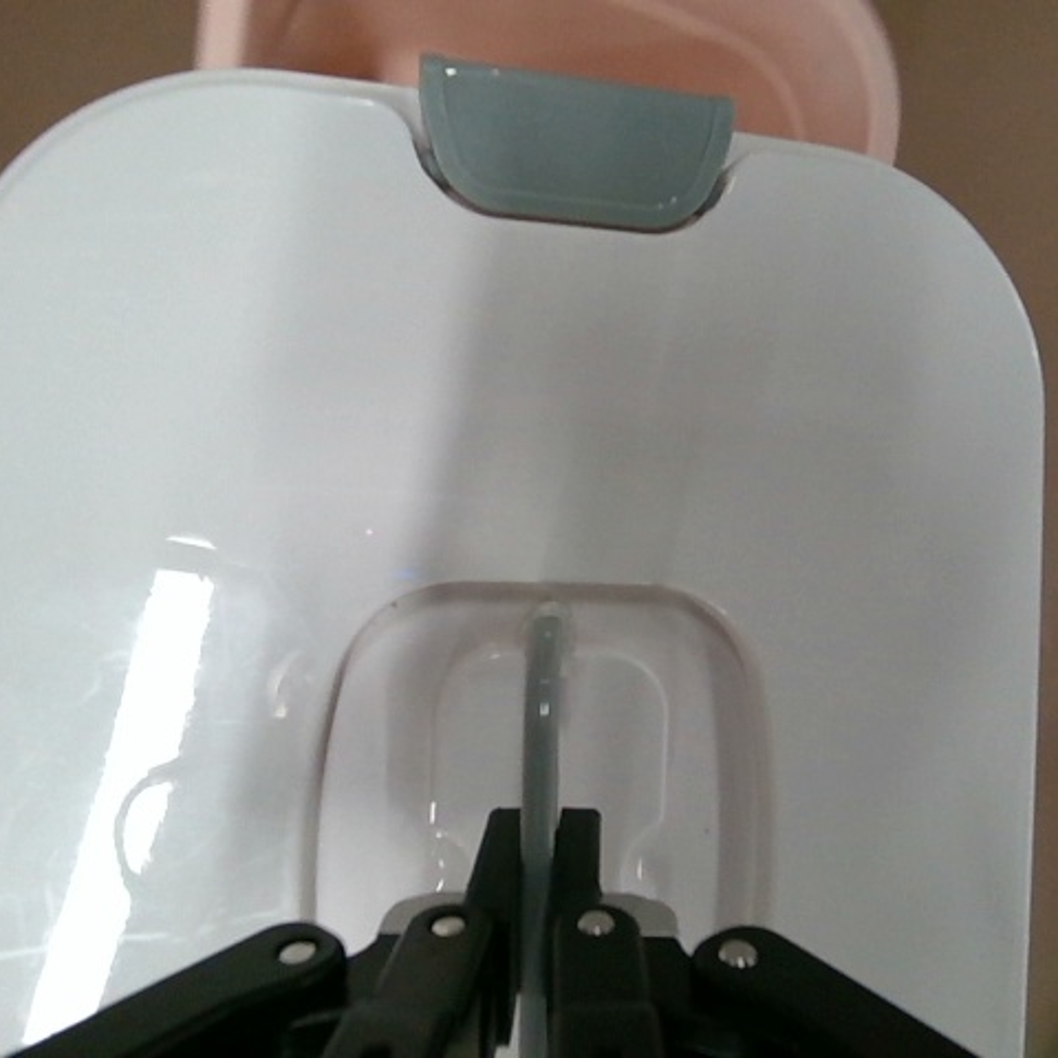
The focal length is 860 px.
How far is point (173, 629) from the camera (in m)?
0.16
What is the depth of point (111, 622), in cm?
16.0
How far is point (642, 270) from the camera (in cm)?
17.3
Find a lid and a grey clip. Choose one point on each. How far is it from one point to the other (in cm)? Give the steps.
Lid: at (192, 508), depth ≈ 16.5 cm
Grey clip: at (576, 157), depth ≈ 16.5 cm
Difference across the image ≈ 10.1 cm
Depth difference = 16.5 - 16.5 = 0.0 cm
Total distance = √(difference across the image² + depth difference²) = √(10.1² + 0.0²) = 10.1 cm
